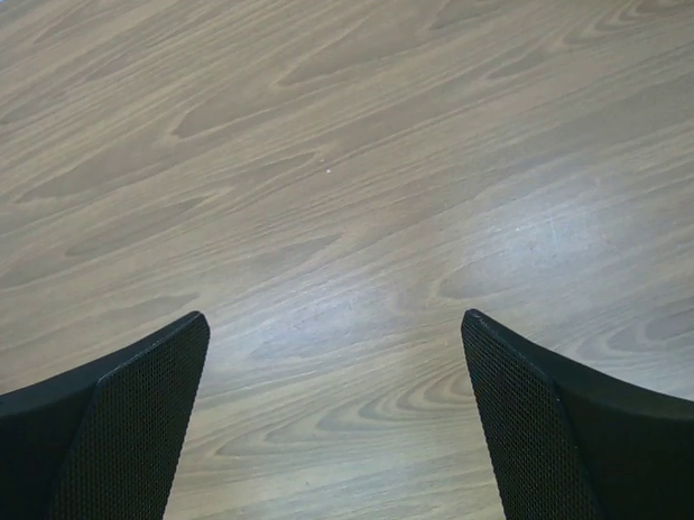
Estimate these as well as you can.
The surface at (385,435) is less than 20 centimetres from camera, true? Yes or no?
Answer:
no
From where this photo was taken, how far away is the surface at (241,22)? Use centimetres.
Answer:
39.6 centimetres
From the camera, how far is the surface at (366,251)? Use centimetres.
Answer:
34.0 centimetres
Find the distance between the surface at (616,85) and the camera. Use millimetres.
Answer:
307 millimetres
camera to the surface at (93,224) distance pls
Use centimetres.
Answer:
41.4 centimetres
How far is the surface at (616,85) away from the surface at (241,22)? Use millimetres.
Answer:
312 millimetres
